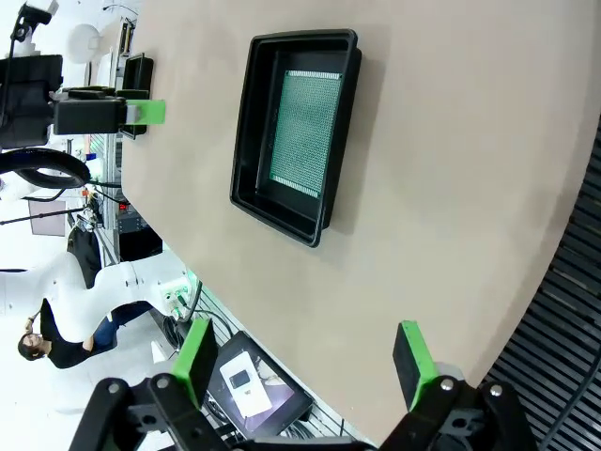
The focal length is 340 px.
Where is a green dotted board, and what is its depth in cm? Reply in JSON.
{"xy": [310, 93], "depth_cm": 30.9}
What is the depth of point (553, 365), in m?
0.166
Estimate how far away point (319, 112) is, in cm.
30.4
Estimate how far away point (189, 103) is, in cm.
49.3
